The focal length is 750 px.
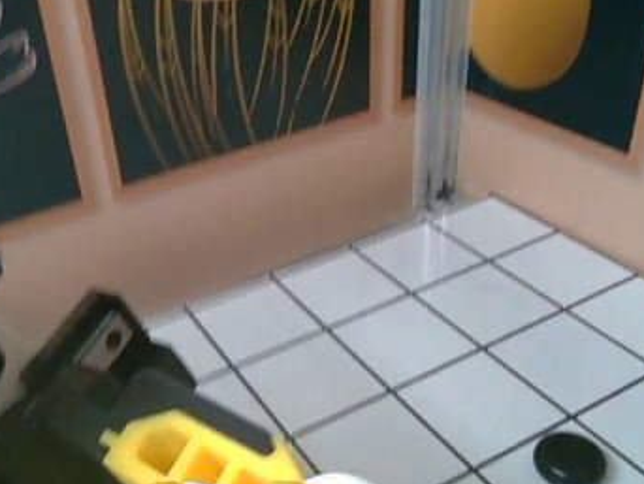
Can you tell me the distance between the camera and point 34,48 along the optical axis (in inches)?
24.74

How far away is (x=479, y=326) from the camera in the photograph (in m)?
0.71

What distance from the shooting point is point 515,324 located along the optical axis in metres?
0.72

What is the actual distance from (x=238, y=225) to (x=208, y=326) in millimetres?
154

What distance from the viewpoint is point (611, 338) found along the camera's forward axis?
0.70 meters

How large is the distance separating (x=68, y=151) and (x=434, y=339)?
1.261 ft

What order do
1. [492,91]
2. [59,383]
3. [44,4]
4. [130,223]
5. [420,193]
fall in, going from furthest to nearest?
[420,193] → [492,91] → [130,223] → [44,4] → [59,383]

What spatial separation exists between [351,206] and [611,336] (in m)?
0.34

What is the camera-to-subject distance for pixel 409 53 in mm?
875

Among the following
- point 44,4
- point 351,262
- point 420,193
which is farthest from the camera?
point 420,193

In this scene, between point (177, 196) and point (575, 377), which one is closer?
point (575, 377)

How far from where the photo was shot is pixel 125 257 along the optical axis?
76.5 centimetres

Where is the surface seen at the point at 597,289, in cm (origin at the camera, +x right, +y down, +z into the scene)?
(26.3, 4.6, 75.9)

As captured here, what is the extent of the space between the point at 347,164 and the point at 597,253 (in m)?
0.28

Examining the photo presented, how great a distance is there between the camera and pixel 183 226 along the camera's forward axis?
793 millimetres

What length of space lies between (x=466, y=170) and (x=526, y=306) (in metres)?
0.26

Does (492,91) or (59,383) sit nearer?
(59,383)

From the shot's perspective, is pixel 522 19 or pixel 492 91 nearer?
pixel 522 19

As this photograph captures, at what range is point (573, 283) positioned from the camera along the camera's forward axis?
76.8 cm

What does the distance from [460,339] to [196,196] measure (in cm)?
30.6

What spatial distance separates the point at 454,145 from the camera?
3.088 ft

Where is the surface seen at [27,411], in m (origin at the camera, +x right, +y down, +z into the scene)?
(-0.074, 0.043, 0.179)

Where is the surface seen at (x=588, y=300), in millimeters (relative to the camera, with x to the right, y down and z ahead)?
(250, 56, 744)
